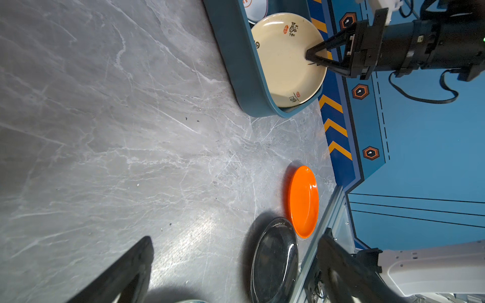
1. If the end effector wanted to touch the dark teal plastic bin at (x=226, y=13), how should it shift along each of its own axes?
0.4 in left, 5.3 in up, 8.1 in forward.
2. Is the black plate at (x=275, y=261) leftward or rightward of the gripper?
Right.
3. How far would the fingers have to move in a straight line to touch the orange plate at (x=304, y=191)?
14.5 in.
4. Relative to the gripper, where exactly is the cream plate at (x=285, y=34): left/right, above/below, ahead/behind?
3.6 in right, 4.8 in up, 11.6 in forward.
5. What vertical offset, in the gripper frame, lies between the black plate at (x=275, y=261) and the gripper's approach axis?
9.2 in down.
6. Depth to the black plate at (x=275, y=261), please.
12.6 in.
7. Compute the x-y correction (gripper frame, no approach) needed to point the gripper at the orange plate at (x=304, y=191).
6.7 in right, 7.4 in down.
